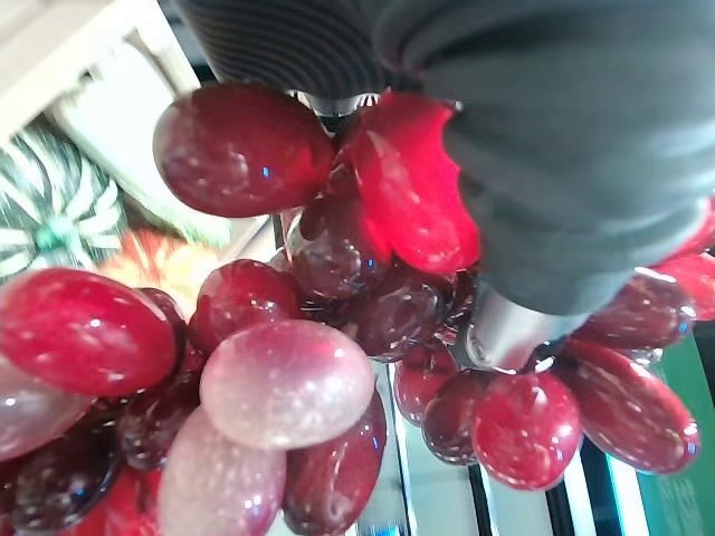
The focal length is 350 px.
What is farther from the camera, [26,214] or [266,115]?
[26,214]

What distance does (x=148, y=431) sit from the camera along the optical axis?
0.08 meters

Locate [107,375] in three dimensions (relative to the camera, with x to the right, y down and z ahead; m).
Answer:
(-0.056, 0.019, 0.077)

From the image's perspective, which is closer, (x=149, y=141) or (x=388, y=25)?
(x=388, y=25)

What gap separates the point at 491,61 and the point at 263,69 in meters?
0.05

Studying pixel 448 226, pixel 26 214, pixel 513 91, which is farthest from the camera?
pixel 26 214

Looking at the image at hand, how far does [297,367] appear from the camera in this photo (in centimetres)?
7.3

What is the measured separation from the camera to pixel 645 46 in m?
0.03

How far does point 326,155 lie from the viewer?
75 millimetres

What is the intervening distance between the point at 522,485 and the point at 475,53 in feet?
0.28

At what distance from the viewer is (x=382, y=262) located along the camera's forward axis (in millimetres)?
78

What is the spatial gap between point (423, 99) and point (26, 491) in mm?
117

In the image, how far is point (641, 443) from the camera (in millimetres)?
83

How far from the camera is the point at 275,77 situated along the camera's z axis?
0.07 metres

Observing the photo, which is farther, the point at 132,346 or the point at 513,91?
the point at 132,346

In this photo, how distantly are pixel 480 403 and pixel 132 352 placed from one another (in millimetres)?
83

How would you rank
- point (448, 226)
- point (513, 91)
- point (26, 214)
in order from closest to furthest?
1. point (513, 91)
2. point (448, 226)
3. point (26, 214)

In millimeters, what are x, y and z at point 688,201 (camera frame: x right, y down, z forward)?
(41, -11, 44)

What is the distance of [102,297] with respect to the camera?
7.5 centimetres

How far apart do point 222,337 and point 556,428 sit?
0.264ft

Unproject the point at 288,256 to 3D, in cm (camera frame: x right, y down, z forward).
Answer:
(-1.8, -0.8, 8.6)

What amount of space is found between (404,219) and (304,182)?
23 mm

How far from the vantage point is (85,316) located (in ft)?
0.24
